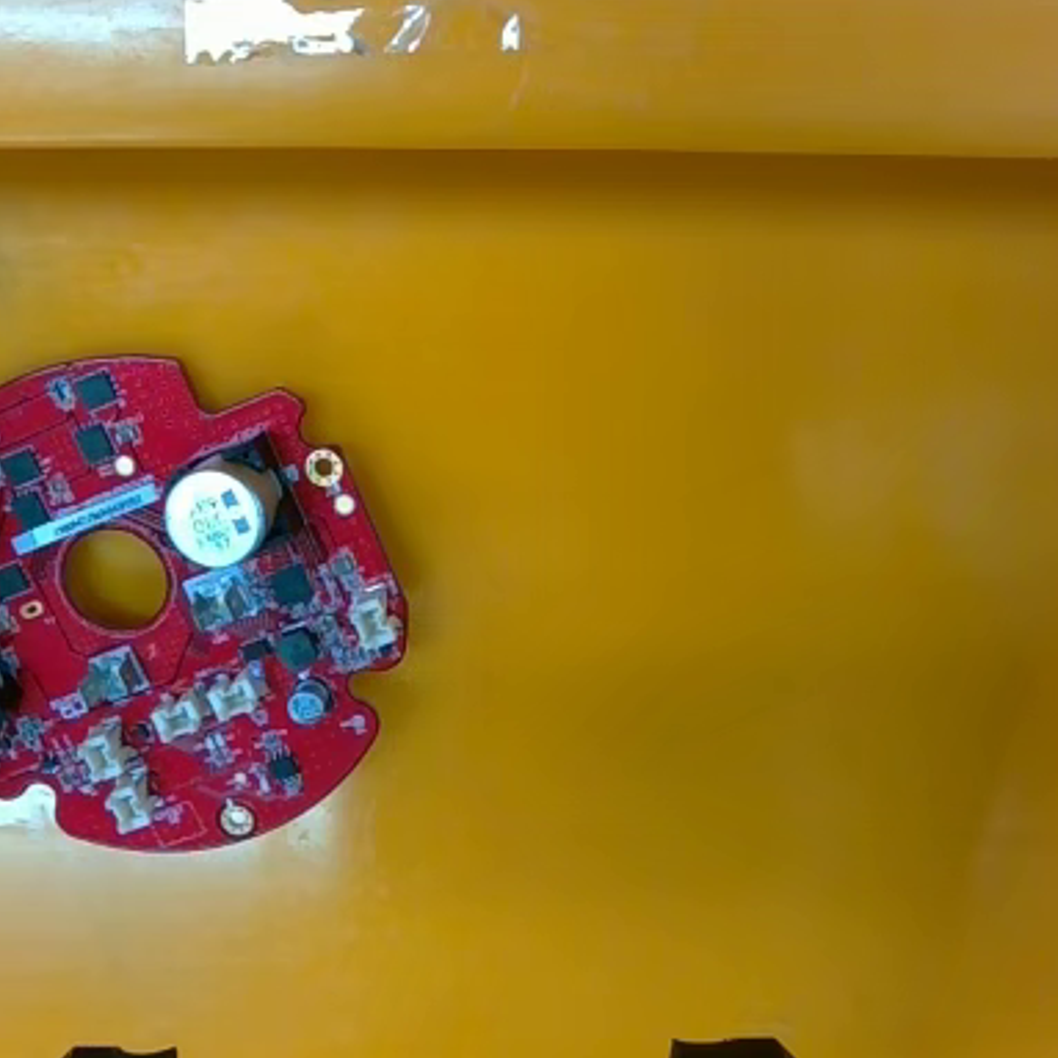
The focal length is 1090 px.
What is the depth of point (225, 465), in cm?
16.7
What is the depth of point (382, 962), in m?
0.239
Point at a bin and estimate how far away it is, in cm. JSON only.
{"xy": [714, 269], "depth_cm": 17.1}
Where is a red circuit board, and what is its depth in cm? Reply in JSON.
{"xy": [327, 562], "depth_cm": 18.4}
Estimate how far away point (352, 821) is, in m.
0.221
